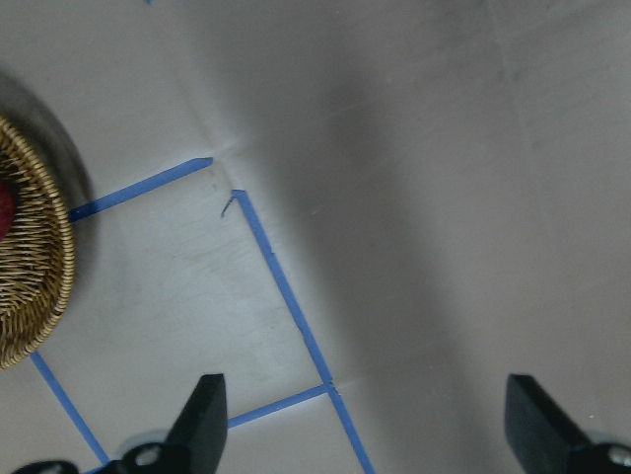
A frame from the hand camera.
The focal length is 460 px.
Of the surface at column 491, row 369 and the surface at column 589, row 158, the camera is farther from the surface at column 491, row 369.
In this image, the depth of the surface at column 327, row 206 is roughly 39 cm.
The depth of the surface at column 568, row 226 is 41 cm.
